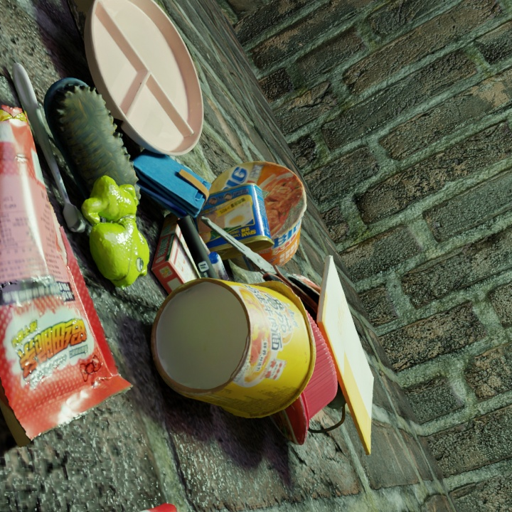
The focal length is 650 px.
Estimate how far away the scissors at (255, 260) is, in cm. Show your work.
Edges: (199, 216), (317, 310)
Real size across the line of sight ≈ 18.9 cm
Size in pixels = √((317 - 199)² + (310 - 216)²) = 151 px
Distance = focal length · real size / size in pixels = 650 · 18.9 / 151 = 81.4 cm
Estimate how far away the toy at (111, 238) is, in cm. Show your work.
Edges: (104, 175), (125, 287)
Real size across the line of sight ≈ 10.5 cm
Size in pixels = √((125 - 104)² + (287 - 175)²) = 114 px
Distance = focal length · real size / size in pixels = 650 · 10.5 / 114 = 59.9 cm
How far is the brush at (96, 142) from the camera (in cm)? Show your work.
Edges: (65, 78), (117, 184)
Real size across the line of sight ≈ 11.3 cm
Size in pixels = √((117 - 65)² + (184 - 78)²) = 118 px
Distance = focal length · real size / size in pixels = 650 · 11.3 / 118 = 62.2 cm
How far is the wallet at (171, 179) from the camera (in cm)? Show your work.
Edges: (133, 159), (203, 205)
Real size across the line of sight ≈ 10.5 cm
Size in pixels = √((203 - 133)² + (205 - 159)²) = 84 px
Distance = focal length · real size / size in pixels = 650 · 10.5 / 84 = 81.2 cm
